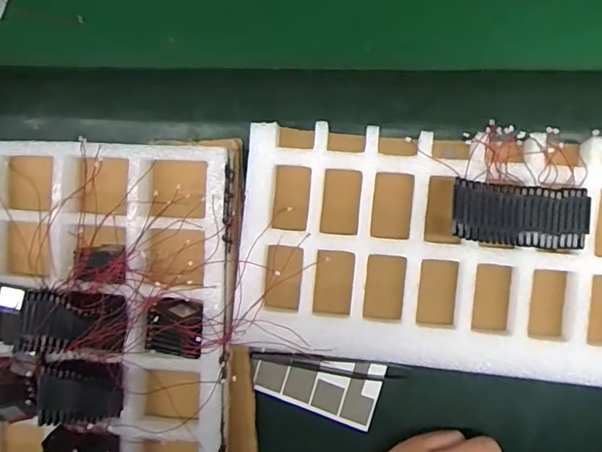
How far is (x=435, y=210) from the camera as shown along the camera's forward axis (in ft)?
1.072

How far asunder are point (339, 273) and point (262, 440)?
135mm

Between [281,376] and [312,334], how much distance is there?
53 millimetres

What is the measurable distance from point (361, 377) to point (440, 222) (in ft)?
0.401

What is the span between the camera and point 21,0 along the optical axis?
0.396 meters

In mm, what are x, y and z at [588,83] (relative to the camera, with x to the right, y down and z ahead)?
(190, -94, 321)

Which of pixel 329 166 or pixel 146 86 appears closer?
pixel 329 166

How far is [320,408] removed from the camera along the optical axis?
0.352 metres

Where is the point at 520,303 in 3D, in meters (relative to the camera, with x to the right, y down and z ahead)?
(0.141, 0.050, 0.314)

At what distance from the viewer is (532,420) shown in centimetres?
33.1

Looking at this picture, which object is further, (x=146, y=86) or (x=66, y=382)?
(x=146, y=86)

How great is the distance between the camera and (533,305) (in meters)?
0.331

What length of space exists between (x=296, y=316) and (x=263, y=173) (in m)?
0.100

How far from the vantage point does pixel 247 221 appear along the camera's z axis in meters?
0.333

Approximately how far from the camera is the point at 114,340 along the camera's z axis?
1.112 ft

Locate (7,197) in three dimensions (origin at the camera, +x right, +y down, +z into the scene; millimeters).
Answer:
(-223, -22, 368)

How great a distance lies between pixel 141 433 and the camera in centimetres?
33.9

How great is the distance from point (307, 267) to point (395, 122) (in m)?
0.123

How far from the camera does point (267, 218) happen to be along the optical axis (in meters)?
0.338

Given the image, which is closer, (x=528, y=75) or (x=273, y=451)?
(x=528, y=75)

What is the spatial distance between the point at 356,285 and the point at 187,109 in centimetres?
17.8
